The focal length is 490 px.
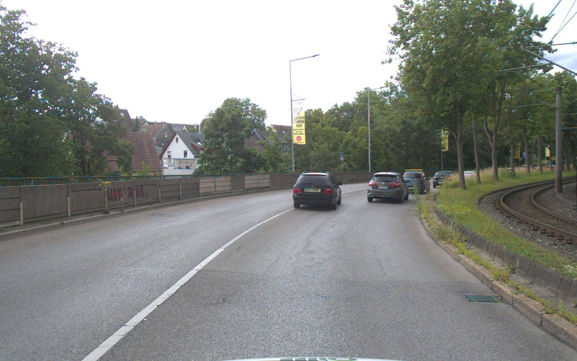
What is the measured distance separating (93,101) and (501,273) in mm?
23936

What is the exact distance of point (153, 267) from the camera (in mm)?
8031

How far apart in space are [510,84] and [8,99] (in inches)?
1645

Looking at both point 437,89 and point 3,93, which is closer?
point 3,93

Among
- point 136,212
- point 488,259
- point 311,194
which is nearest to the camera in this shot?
point 488,259

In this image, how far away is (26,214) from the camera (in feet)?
38.0

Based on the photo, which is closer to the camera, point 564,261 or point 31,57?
point 564,261

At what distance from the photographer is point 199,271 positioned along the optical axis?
7.70 m

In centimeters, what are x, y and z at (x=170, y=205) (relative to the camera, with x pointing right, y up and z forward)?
(-492, -105, 1955)

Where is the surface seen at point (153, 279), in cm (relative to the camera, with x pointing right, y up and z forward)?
(-204, -141, 710)

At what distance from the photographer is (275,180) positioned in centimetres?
3481

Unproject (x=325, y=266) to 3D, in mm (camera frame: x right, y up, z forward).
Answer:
(557, -1488, 8506)

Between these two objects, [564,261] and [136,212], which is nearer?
[564,261]

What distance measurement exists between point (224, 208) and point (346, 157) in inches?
1987

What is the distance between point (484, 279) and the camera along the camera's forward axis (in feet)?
24.7

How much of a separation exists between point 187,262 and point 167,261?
1.18 feet

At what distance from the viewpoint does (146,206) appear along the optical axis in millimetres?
18154

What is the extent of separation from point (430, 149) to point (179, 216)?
67.3m

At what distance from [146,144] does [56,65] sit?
48.2 m

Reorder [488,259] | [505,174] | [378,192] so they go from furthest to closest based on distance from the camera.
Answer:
1. [505,174]
2. [378,192]
3. [488,259]

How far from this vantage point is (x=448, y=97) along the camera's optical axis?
2643cm

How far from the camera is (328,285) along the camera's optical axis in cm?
700

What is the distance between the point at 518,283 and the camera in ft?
21.3
